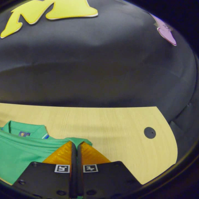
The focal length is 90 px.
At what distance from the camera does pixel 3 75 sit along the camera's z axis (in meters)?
0.168

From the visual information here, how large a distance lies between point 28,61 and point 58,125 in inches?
9.89

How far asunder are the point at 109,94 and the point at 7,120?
0.406 m

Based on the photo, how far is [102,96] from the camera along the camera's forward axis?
319 millimetres

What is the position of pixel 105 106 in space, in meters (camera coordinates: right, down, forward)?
(0.026, 0.029, 0.355)

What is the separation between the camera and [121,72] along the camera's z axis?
26.2 cm

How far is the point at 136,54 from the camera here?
0.224 metres

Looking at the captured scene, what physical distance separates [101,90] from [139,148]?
9.65 inches

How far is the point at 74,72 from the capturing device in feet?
0.789

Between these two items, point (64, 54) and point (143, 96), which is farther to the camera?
point (143, 96)

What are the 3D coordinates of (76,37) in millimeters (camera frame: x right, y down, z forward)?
(-42, -185, 171)

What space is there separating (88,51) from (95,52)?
19mm

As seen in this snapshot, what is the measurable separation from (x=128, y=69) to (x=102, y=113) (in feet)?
0.644

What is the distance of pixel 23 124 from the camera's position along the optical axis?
7.74 inches

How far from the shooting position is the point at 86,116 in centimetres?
29.7

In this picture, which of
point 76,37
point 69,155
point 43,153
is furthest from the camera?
point 76,37

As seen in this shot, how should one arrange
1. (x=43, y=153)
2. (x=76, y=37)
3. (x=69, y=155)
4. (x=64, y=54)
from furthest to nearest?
1. (x=64, y=54)
2. (x=76, y=37)
3. (x=43, y=153)
4. (x=69, y=155)

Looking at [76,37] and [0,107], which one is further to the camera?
[0,107]

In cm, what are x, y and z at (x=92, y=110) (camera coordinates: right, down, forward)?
(-2.3, 4.6, 32.9)

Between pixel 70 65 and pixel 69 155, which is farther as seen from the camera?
pixel 70 65

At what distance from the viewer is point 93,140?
0.220 m

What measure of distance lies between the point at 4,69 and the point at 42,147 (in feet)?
1.101

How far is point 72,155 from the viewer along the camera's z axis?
8.3 centimetres
